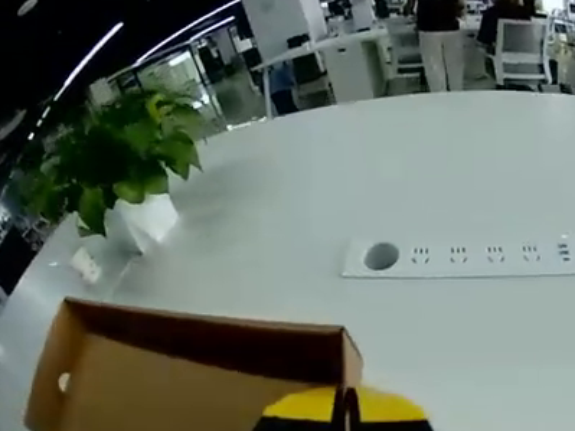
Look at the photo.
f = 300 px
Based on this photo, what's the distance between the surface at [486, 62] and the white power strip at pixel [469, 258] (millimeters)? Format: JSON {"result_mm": 2487}
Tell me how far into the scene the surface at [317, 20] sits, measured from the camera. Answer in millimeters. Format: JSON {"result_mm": 4475}
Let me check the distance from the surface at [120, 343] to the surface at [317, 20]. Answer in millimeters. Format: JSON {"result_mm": 5518}
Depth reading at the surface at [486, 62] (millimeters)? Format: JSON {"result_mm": 1872}
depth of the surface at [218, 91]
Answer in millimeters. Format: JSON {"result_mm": 5373}
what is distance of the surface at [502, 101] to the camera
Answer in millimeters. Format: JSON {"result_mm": 573}
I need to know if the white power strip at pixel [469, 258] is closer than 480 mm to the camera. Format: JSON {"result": true}
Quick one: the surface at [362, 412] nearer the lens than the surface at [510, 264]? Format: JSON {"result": true}
